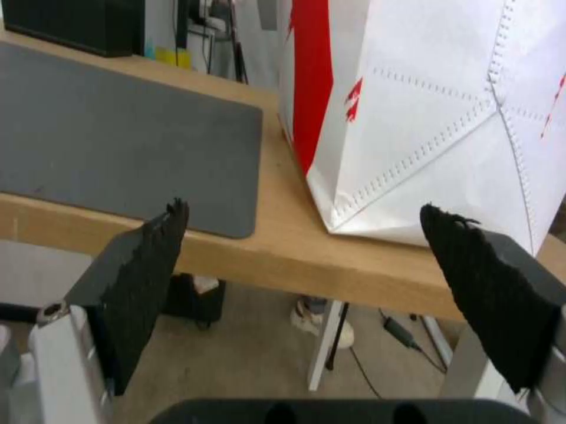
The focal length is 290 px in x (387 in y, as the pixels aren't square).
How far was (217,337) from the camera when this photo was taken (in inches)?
44.03

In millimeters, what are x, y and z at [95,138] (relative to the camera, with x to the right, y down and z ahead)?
(-179, -52, 270)

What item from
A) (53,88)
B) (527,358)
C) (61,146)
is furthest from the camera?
(53,88)

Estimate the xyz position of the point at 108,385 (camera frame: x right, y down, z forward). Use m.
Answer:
(-0.048, 0.036, 0.078)

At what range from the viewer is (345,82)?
20.3 cm

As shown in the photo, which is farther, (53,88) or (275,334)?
(275,334)

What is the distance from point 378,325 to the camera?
1.41 metres

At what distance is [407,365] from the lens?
1265mm

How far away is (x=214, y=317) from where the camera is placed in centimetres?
114.9

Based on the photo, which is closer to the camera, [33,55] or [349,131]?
[349,131]

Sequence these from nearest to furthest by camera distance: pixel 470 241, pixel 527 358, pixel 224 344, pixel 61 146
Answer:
pixel 527 358 → pixel 470 241 → pixel 61 146 → pixel 224 344

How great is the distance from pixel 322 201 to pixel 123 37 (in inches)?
26.33

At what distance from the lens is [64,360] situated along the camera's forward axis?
0.06 m

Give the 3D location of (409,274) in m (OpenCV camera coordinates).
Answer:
(0.088, 0.034, 0.201)

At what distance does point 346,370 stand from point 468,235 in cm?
118.7

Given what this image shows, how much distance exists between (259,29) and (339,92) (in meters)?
2.55

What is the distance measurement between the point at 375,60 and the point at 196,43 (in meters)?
1.76

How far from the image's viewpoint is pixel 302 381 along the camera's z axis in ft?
3.53

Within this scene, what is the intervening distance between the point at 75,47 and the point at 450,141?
2.327ft

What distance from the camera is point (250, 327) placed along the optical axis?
1200mm

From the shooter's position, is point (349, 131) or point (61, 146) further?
point (61, 146)

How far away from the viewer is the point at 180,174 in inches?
9.94

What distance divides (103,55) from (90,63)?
8.0 cm
